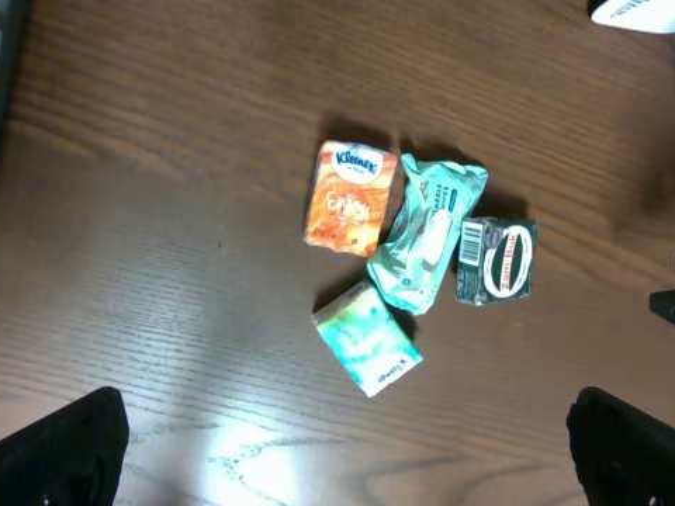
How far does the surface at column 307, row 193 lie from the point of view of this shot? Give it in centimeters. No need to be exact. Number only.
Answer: 34
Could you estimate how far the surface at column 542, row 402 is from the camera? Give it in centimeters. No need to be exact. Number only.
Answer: 41
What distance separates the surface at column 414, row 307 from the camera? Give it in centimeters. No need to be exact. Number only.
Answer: 34
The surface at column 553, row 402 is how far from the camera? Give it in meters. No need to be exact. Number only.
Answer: 0.41
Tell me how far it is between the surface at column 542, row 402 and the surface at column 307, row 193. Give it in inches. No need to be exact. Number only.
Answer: 11
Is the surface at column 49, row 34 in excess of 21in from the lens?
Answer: No.
